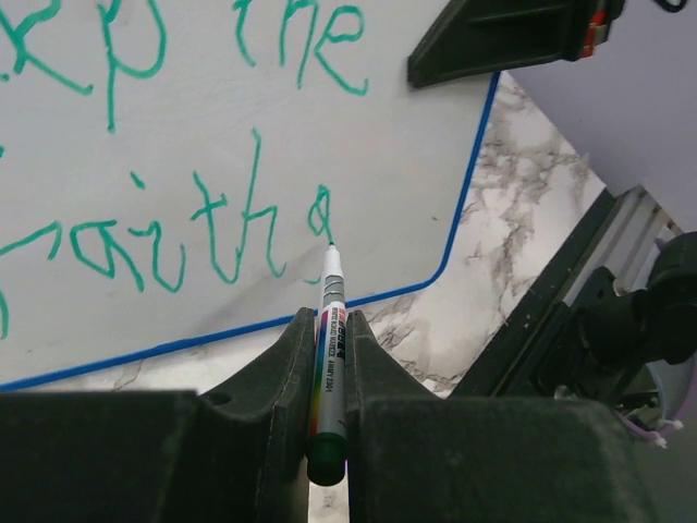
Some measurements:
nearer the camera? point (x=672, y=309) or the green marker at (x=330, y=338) The green marker at (x=330, y=338).
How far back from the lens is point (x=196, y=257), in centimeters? 20.1 centimeters.
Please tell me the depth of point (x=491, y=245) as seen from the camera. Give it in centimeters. 41.4 centimeters.
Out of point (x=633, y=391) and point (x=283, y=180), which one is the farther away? Point (x=633, y=391).
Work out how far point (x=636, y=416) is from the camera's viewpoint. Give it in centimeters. 40.6 centimeters.
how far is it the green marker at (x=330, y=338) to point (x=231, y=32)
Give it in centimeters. 12.2 centimeters.
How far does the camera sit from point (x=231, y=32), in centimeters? 16.1 centimeters.
